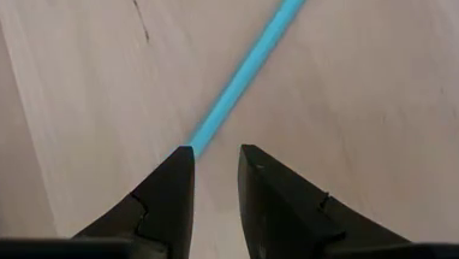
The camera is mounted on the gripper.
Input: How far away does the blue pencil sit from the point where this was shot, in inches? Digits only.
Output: 6.6
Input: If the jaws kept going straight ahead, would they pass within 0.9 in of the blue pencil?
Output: yes
